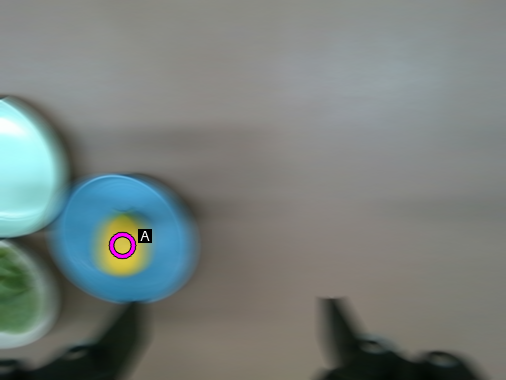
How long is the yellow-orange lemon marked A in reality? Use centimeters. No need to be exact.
9
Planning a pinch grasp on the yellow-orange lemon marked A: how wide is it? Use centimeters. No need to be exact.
6
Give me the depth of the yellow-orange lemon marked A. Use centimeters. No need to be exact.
39
